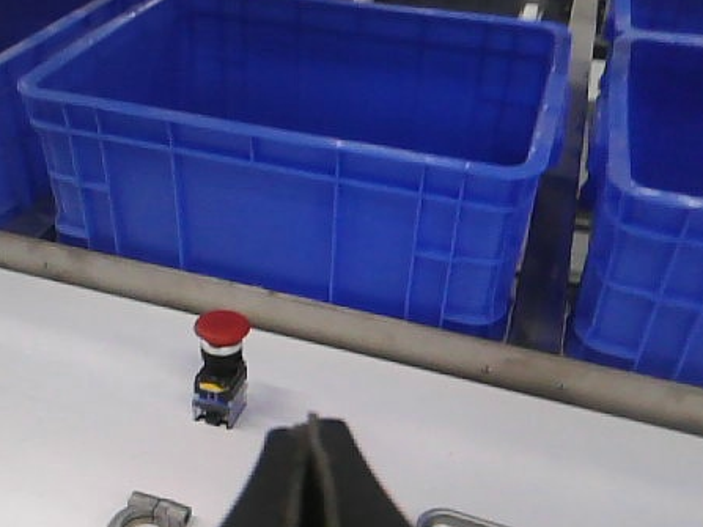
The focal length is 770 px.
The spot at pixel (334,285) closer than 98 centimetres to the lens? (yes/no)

yes

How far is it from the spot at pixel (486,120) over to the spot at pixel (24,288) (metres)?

0.496 metres

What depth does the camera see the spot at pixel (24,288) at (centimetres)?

68.6 centimetres

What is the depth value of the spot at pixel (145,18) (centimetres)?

78.8 centimetres

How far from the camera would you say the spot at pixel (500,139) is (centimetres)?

84.3 centimetres

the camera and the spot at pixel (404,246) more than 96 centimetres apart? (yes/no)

no

